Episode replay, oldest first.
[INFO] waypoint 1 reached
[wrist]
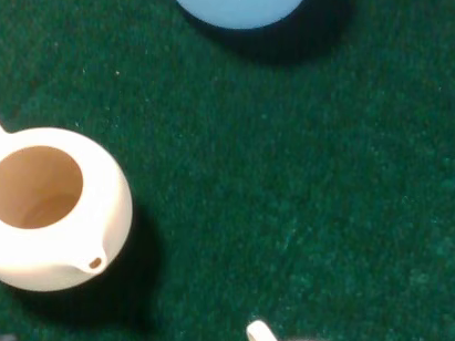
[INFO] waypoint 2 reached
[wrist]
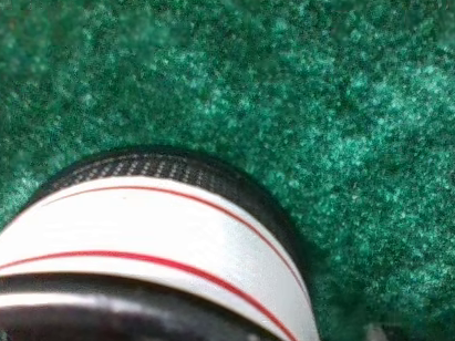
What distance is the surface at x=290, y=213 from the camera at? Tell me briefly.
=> That's 18.2 cm.
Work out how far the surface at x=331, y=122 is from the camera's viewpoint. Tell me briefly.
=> It's 17.7 cm away.
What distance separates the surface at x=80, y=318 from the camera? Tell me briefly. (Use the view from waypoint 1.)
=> Looks like 37.6 cm.
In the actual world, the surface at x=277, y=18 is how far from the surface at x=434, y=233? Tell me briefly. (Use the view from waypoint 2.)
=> That's roughly 7.3 cm.
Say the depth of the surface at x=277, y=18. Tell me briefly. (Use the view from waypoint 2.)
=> It's 17.0 cm away.
